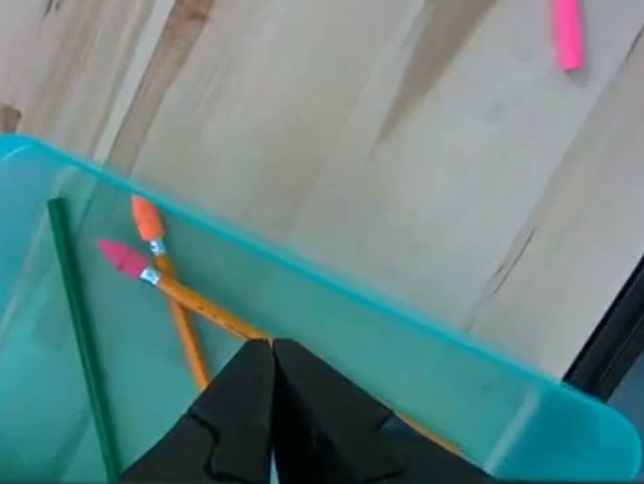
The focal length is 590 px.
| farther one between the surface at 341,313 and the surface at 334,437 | surface at 341,313 |
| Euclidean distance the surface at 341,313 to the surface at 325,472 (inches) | 7.9 |
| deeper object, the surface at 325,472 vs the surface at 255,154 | surface at 255,154 |
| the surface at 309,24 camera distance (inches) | 9.9 |
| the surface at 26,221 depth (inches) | 10.0 |
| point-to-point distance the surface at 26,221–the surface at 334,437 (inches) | 9.2 |
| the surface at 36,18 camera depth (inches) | 9.6 |
